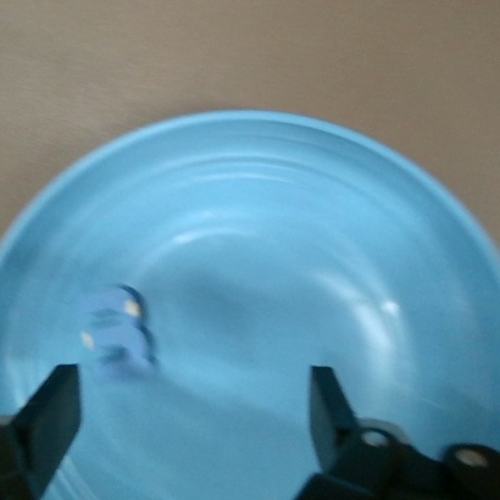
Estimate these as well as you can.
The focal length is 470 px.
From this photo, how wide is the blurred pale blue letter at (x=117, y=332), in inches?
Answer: 1.0 inches
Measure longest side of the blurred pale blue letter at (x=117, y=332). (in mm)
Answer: 36 millimeters
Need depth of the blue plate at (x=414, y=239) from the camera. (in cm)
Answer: 17.3 centimeters
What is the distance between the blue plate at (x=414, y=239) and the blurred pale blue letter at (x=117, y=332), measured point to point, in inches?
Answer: 4.6 inches
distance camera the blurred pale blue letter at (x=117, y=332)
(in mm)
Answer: 179 millimeters
